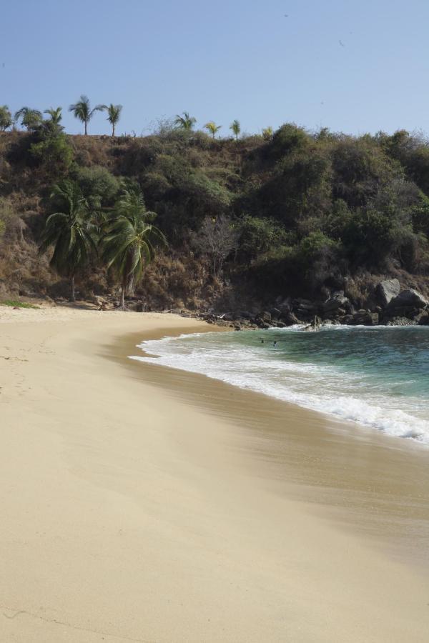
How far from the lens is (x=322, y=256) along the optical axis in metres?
35.9

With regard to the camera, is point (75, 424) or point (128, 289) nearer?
point (75, 424)

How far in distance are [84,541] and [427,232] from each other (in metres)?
42.0

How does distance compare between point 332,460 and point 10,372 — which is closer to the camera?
point 332,460

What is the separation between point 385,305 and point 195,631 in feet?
110

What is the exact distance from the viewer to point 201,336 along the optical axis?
23547 millimetres

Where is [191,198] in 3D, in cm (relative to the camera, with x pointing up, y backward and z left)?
(977, -4125, 184)

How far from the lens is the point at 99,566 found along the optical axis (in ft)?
9.12

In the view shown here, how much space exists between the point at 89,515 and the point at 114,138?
49.7 metres

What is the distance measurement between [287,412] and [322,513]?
169 inches

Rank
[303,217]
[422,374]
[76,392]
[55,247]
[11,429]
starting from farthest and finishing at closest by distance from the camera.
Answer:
[303,217]
[55,247]
[422,374]
[76,392]
[11,429]

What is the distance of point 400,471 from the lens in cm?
570

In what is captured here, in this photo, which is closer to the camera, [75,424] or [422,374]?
[75,424]

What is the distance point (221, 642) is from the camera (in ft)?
7.64

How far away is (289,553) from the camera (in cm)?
341

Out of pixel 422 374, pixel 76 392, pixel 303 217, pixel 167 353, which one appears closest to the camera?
pixel 76 392

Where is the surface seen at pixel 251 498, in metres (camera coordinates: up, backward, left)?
(-1.51, -4.43, -0.31)

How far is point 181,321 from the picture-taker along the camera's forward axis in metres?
30.1

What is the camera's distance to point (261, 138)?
49.2 meters

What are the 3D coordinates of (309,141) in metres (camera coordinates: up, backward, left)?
(15.62, -45.22, -8.29)

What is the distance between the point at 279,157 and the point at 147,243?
18.2m

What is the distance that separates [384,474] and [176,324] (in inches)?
926

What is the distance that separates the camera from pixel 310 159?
41.5 meters
